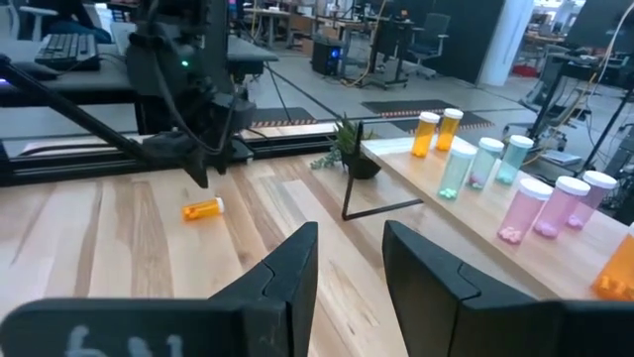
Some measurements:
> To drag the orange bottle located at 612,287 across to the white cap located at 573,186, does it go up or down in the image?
Up
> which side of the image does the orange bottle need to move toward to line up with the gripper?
Left
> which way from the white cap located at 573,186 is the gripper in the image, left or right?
Left
